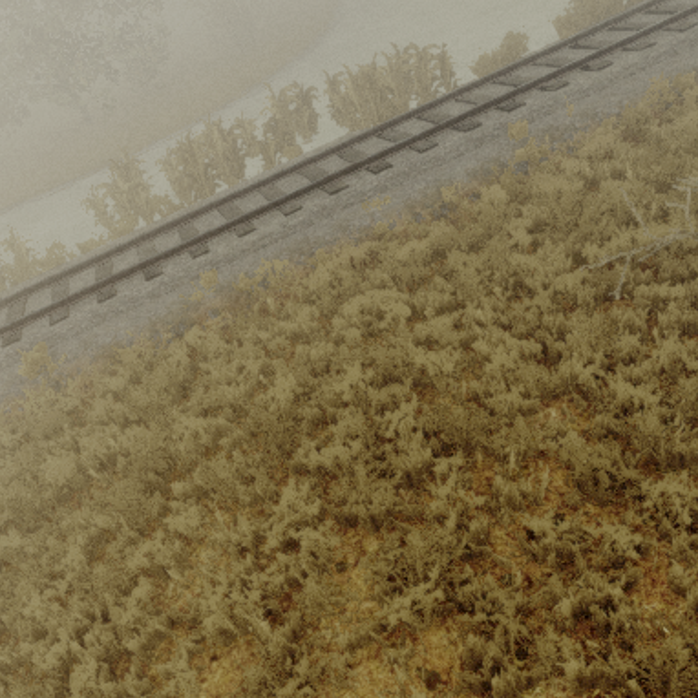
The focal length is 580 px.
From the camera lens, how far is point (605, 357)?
22.9 ft

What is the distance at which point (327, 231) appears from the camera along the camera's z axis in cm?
1069

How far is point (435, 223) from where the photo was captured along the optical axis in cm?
1015

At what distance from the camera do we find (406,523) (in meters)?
5.98

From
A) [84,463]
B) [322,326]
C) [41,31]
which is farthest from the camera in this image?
[41,31]

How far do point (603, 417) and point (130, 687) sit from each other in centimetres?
515

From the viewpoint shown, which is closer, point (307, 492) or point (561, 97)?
point (307, 492)

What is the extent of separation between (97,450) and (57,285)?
5855mm

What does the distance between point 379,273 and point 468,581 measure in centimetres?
526

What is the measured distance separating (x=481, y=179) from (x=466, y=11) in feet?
61.9

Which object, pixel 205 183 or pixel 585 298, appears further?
pixel 205 183

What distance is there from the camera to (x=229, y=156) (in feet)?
53.0

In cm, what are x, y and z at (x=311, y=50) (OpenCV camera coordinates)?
(-201, -1489, 2954)

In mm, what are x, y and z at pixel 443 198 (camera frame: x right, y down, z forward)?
(1599, -2663, 10743)

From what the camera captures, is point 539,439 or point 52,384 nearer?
point 539,439

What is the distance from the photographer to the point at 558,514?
5.65 m

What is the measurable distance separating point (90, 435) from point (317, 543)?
13.5 feet

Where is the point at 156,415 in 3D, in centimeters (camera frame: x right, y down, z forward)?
(-274, 94, 795)

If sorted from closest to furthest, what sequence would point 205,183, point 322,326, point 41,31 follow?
1. point 322,326
2. point 205,183
3. point 41,31

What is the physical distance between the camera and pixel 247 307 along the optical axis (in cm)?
988

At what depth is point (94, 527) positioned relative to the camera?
656 cm

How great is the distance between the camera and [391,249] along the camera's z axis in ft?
31.3

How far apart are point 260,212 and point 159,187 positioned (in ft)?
30.0
